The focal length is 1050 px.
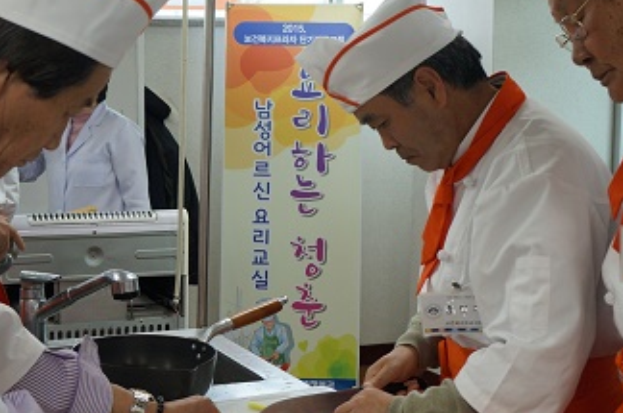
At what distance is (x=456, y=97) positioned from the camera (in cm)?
213

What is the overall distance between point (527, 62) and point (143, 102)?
2.06 meters

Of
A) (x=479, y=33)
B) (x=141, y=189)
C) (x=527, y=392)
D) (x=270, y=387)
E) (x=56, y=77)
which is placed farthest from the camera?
(x=479, y=33)

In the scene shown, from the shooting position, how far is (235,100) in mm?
5700

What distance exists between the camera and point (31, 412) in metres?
1.27

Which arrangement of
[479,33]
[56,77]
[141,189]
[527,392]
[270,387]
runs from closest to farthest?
[56,77]
[527,392]
[270,387]
[141,189]
[479,33]

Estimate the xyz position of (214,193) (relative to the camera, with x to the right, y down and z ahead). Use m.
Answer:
(-0.59, -0.08, 6.37)

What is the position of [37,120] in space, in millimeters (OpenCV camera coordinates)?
(-345, -109, 1299)

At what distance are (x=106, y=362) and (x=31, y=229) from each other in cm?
71

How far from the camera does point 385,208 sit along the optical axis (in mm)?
6784

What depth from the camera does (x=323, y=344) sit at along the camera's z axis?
5.77 metres

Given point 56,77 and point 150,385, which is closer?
point 56,77

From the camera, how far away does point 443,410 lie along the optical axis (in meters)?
1.81

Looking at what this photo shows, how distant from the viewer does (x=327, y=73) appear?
2.19 meters

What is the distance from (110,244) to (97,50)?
1.57 meters

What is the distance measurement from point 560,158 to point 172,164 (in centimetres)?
392

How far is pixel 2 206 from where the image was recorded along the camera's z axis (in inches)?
112

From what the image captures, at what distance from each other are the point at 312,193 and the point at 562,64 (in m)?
1.49

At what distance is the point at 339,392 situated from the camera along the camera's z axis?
2075 millimetres

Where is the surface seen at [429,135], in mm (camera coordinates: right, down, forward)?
(236, -143, 2148)

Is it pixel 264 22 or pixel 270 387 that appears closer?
pixel 270 387

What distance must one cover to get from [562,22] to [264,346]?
153 inches
